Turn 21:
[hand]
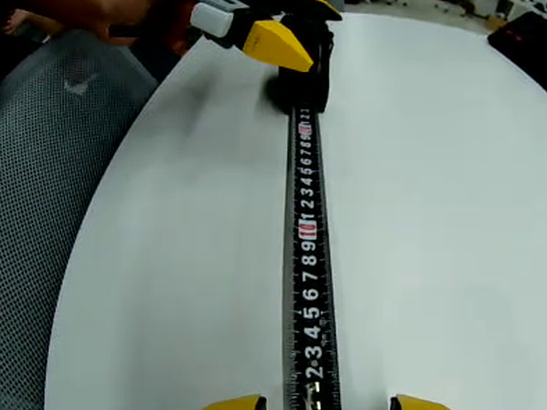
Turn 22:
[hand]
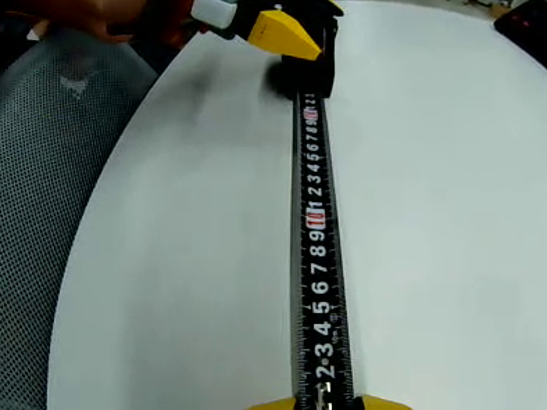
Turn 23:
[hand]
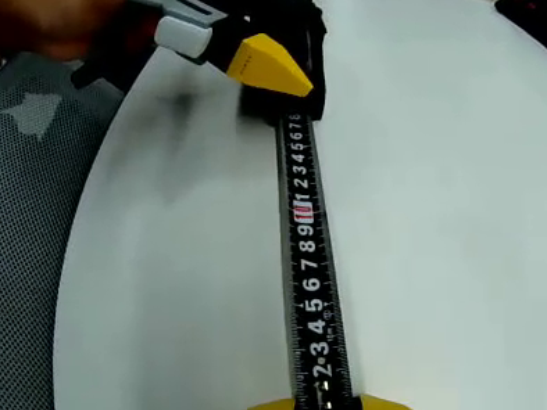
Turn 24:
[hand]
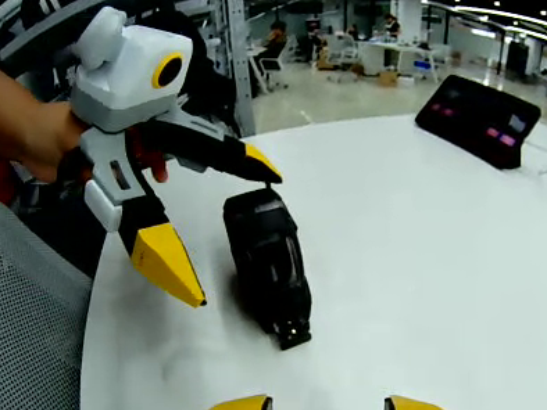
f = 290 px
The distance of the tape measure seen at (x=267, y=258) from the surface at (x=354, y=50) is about 190.4 inches.
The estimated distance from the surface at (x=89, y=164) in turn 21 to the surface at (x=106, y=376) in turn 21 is 9.2 inches.
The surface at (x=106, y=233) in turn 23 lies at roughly 7.7 inches from the camera.
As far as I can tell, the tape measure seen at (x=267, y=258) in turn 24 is 7.6 inches from the camera.
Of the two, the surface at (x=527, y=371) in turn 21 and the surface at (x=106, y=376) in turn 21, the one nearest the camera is the surface at (x=527, y=371) in turn 21.
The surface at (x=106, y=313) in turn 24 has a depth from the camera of 9.9 inches.
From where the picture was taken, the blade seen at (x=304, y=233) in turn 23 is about 5.5 inches away.
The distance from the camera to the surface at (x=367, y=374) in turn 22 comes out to 4.4 inches.
